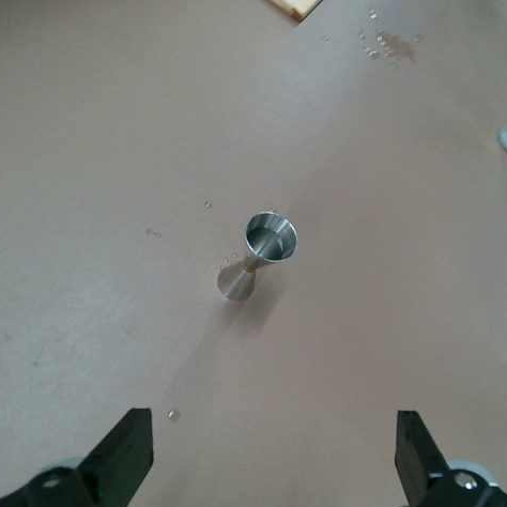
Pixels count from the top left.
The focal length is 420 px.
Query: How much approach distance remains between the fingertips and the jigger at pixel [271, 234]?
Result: around 0.222 metres
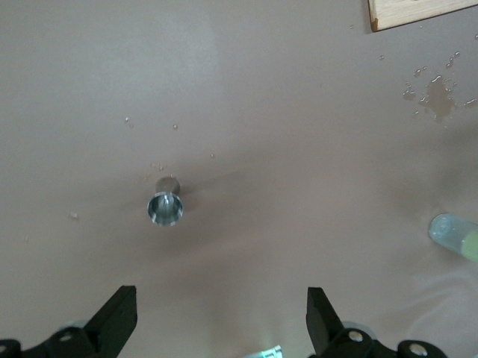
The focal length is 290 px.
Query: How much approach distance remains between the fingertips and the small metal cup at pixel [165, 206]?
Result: around 0.246 metres
